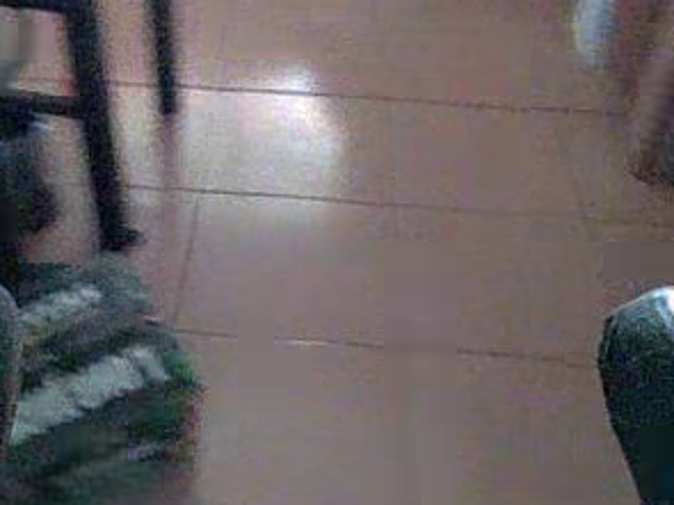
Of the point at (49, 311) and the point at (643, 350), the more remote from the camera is the point at (49, 311).
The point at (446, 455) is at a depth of 0.965 meters.
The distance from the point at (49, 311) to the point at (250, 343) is 0.261 meters.
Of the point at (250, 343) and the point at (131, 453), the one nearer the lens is the point at (131, 453).
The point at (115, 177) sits 1.058 meters from the camera.
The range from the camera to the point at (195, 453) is 0.940 meters.
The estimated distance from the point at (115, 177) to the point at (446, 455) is 0.480 meters.
